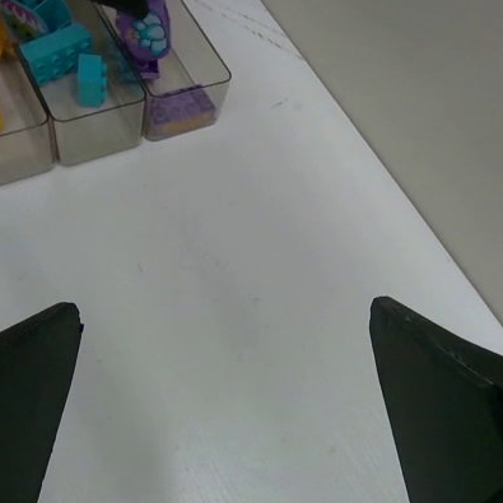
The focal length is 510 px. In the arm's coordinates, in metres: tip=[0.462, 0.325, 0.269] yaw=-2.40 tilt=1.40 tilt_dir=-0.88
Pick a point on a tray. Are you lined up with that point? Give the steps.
Tray: at (214, 77)
Spot straight below the gripper: (143, 437)
Gap right in the image: about 0.032 m
Gap up in the image: about 0.306 m
Image right, in the arm's axes = (cos(yaw), sin(yaw)) = (cos(-2.40), sin(-2.40)) = (-0.737, -0.675)
Image up, in the arm's axes = (-sin(yaw), cos(yaw)) = (0.675, -0.737)
Move = gap right * image right + gap up * image up = 0.032 * (-0.737, -0.675) + 0.306 * (0.675, -0.737) = (0.183, -0.247) m
Goal = tip + move = (0.462, 0.325) + (0.183, -0.247) = (0.645, 0.078) m
Length of the move = sqrt(0.183^2 + (-0.247)^2) = 0.307 m
Lined up (within 0.02 m)? 0.307 >= 0.02, so no
